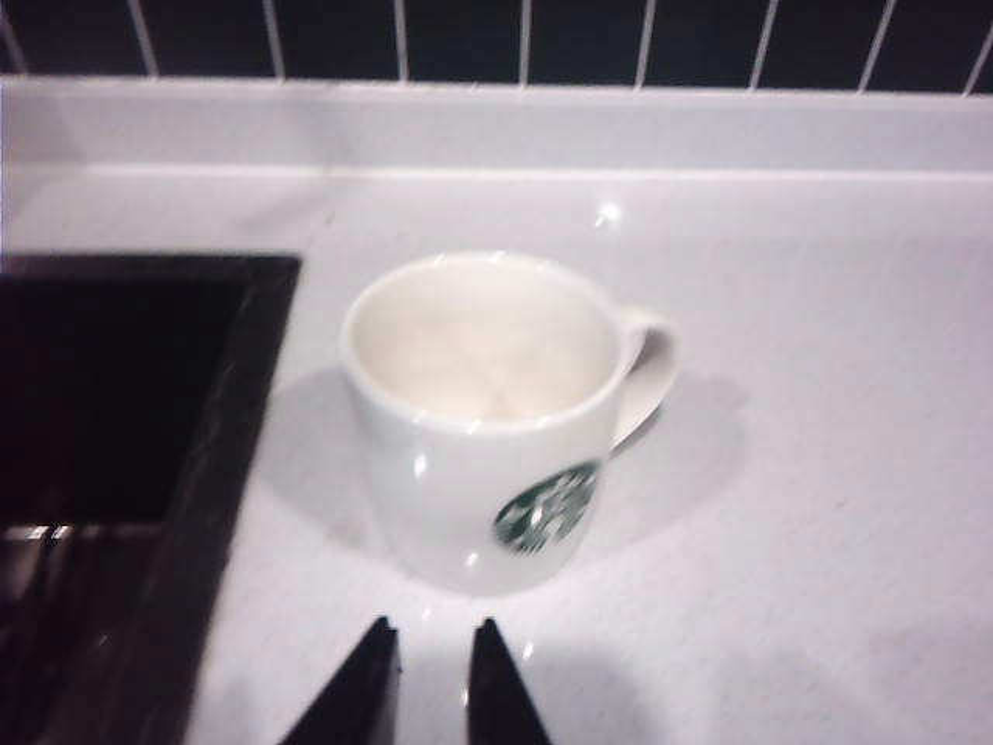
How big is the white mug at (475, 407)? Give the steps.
True size ≈ 11.2 cm
Edge pixels: (393, 547), (558, 266)
Apparent size = √((558 − 393)² + (547 − 266)²) = 326 px
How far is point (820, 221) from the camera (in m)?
0.456
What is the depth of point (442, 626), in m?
0.236
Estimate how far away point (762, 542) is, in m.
0.266
